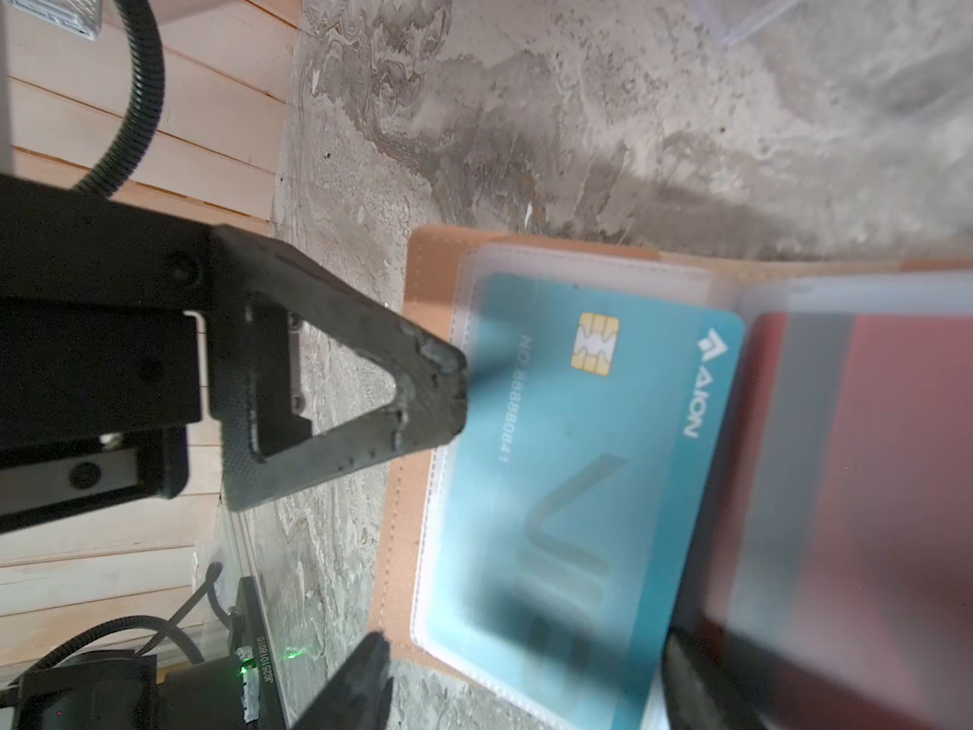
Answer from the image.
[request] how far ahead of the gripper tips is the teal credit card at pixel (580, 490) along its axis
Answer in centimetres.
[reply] 1.2 cm
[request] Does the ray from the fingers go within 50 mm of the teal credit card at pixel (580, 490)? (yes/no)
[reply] Yes
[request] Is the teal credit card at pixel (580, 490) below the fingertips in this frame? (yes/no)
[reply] No
